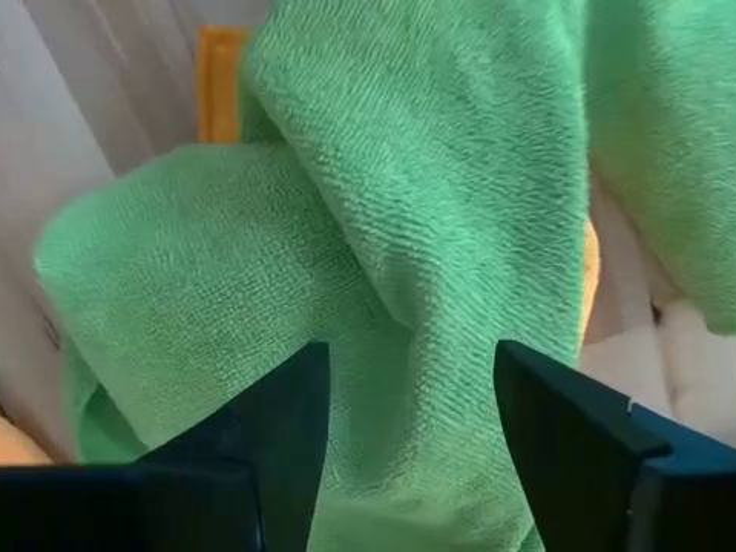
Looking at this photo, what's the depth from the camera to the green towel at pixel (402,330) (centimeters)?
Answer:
about 13.7 centimeters
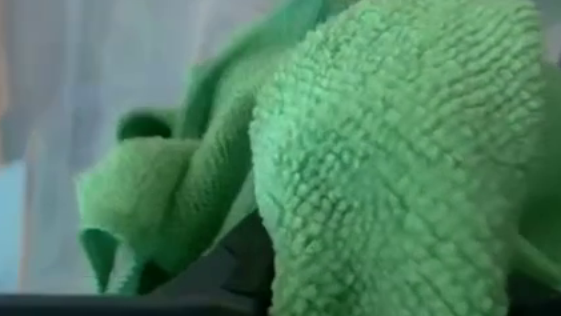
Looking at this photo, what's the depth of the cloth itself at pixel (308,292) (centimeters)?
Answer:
about 6.6 centimeters
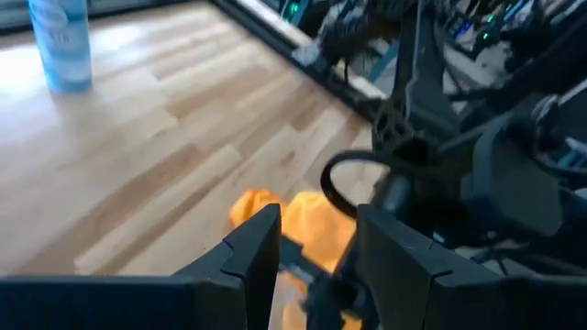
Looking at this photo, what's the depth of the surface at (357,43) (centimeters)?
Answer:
about 62.3 centimeters
